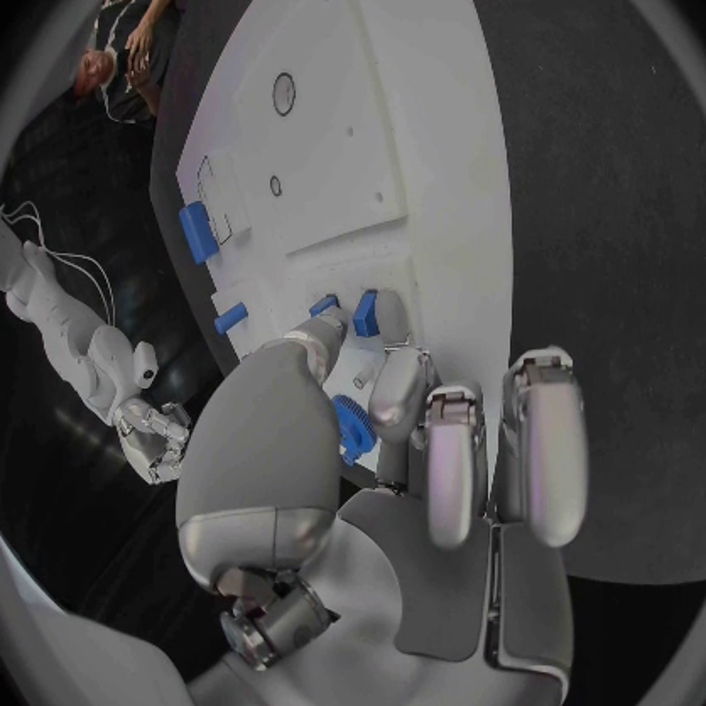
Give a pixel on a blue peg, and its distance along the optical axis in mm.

(365, 311), 129 mm

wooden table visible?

No.

